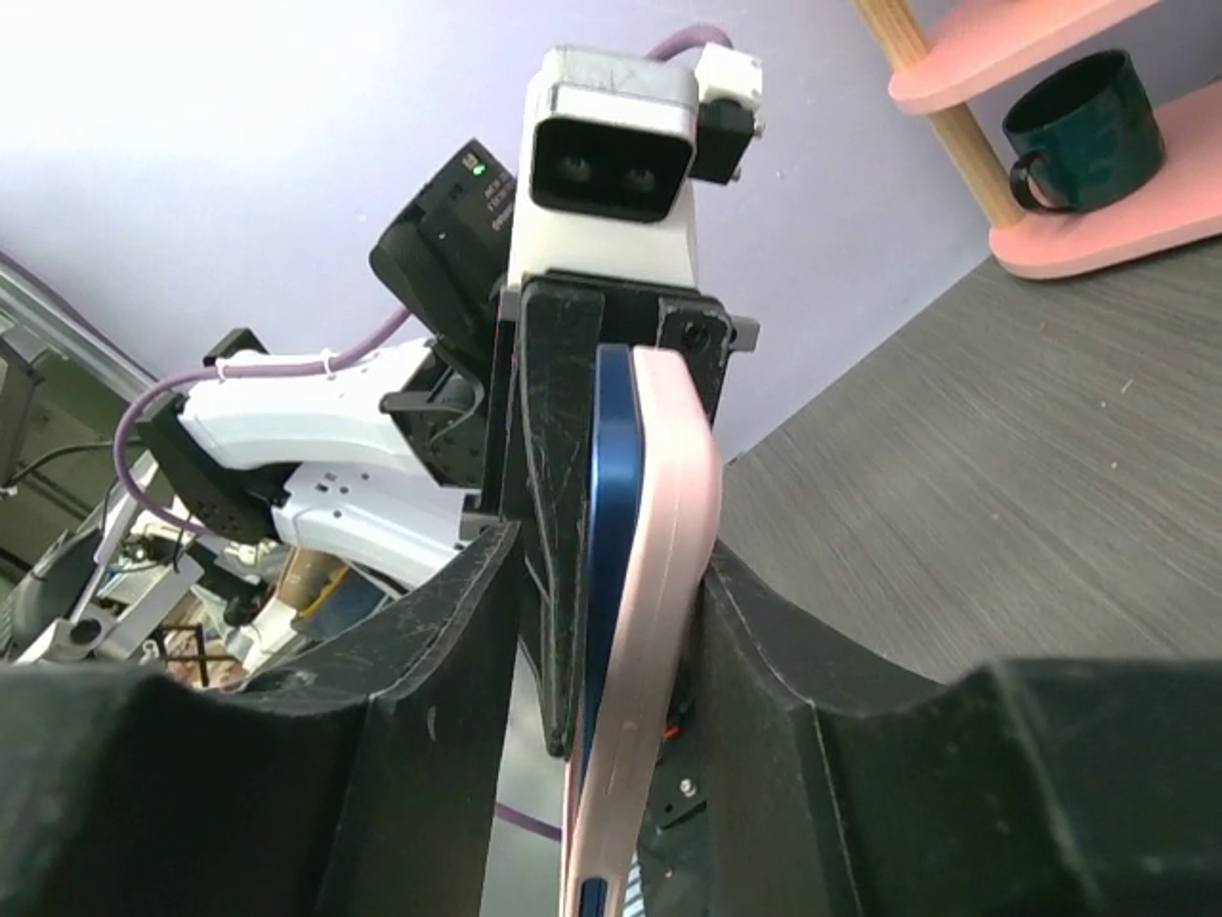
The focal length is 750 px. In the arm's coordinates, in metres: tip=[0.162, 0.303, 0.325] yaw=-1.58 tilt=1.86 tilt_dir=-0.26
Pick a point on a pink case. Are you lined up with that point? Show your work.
Pink case: pixel (680, 488)
Spot straight below the gripper: below the image
Error right in the image ≈ 0.028 m
Error up in the image ≈ -0.026 m, ignoring height (the point only appears above the landing spot because of the viewpoint)
Image right, in the arm's axes = (cos(yaw), sin(yaw)) = (cos(-1.58), sin(-1.58)) = (-0.009, -1.000)
Image up, in the arm's axes = (-sin(yaw), cos(yaw)) = (1.000, -0.009)
Move = error right × image right + error up × image up = 0.028 × (-0.009, -1.000) + (-0.026) × (1.000, -0.009) = (-0.026, -0.028) m
Target = tip + move = (0.162, 0.303) + (-0.026, -0.028) = (0.136, 0.275) m
Length of the move = √((-0.026)² + (-0.028)²) = 0.038 m
Lined up (within 0.02 m)? 0.038 ≥ 0.02, so no
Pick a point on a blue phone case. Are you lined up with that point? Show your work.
Blue phone case: pixel (617, 447)
Spot straight below the gripper: below the image
Error right in the image ≈ 0.022 m
Error up in the image ≈ -0.017 m, ignoring height (the point only appears above the landing spot because of the viewpoint)
Image right, in the arm's axes = (cos(yaw), sin(yaw)) = (cos(-1.58), sin(-1.58)) = (-0.009, -1.000)
Image up, in the arm's axes = (-sin(yaw), cos(yaw)) = (1.000, -0.009)
Move = error right × image right + error up × image up = 0.022 × (-0.009, -1.000) + (-0.017) × (1.000, -0.009) = (-0.017, -0.022) m
Target = tip + move = (0.162, 0.303) + (-0.017, -0.022) = (0.145, 0.281) m
Length of the move = √((-0.017)² + (-0.022)²) = 0.028 m
Lined up (within 0.02 m)? 0.028 ≥ 0.02, so no
